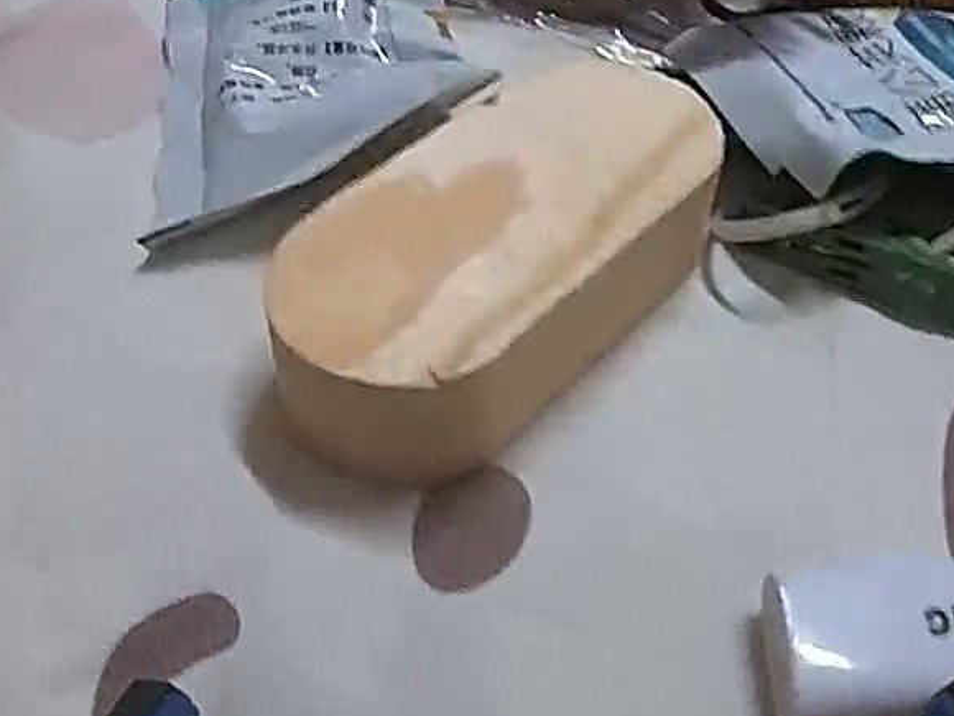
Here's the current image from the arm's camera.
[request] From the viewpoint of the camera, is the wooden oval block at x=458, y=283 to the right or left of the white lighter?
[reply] Left
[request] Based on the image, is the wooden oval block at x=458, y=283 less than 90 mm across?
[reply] Yes
